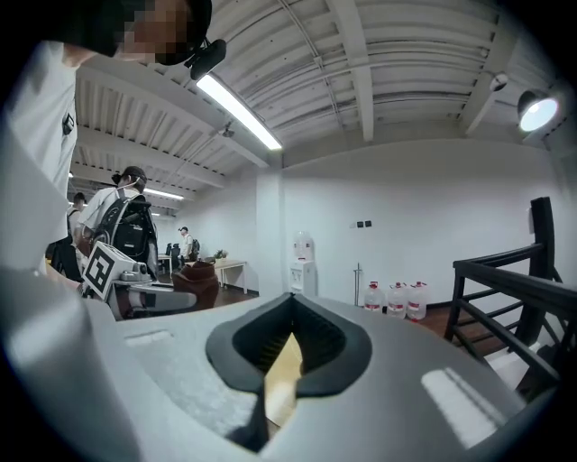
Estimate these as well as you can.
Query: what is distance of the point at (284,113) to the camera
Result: Approx. 5.1 feet.
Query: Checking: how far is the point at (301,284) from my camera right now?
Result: Approx. 5.8 feet.
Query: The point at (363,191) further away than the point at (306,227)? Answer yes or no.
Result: No.
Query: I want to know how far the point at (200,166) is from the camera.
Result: Approx. 8.5 feet.
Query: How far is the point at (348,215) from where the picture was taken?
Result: Approx. 6.2 feet.
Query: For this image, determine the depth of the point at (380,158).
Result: Approx. 5.5 feet.
